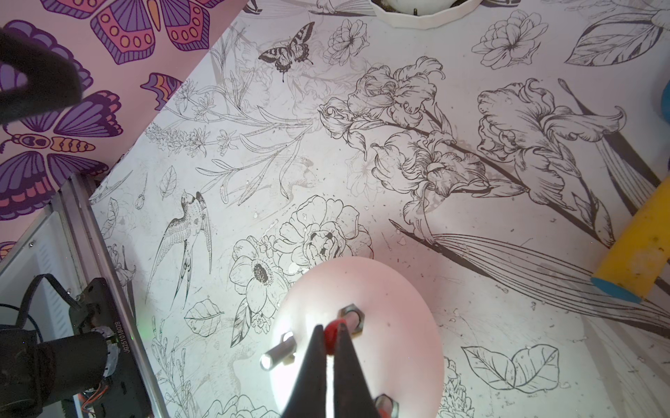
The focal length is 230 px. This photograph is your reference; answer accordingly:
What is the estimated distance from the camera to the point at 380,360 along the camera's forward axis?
117mm

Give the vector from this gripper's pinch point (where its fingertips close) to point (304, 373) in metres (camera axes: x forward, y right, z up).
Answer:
(-0.026, -0.008, 0.004)

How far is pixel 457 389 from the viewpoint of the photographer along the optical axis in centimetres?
19.5

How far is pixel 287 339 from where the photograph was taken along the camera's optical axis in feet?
0.428

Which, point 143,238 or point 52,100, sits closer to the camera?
point 52,100

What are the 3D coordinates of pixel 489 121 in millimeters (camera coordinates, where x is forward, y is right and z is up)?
(229, 156, 76)

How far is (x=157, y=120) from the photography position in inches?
15.25

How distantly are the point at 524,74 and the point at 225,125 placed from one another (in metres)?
0.353

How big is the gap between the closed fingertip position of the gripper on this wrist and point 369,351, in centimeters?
3.6

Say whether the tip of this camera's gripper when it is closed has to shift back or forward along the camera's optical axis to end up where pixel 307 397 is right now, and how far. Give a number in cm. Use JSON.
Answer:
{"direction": "back", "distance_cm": 3.3}

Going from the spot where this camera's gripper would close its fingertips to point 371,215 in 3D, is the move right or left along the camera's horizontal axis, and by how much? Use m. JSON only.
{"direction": "right", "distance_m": 0.044}

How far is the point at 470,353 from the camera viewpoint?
0.645 ft

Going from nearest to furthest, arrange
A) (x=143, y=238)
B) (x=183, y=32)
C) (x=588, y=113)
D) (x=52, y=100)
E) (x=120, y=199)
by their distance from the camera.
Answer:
(x=52, y=100), (x=588, y=113), (x=143, y=238), (x=120, y=199), (x=183, y=32)

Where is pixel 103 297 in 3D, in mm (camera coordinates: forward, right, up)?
(331, -316, -122)

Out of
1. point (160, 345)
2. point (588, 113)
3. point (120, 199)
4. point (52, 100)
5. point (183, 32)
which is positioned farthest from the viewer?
point (183, 32)

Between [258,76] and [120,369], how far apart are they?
0.399 metres

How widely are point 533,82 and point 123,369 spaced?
0.546 meters

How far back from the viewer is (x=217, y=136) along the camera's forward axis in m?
0.337

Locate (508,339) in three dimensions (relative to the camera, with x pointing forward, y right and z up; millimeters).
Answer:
(191, 146, -102)

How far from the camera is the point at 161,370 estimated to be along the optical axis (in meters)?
0.289

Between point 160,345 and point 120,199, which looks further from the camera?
point 120,199

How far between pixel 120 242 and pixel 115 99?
0.229 meters

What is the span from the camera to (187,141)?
13.96 inches

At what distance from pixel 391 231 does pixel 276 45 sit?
0.959ft

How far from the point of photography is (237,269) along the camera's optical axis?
0.928 ft

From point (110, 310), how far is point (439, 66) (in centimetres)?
50.8

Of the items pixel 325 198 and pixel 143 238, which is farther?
pixel 143 238
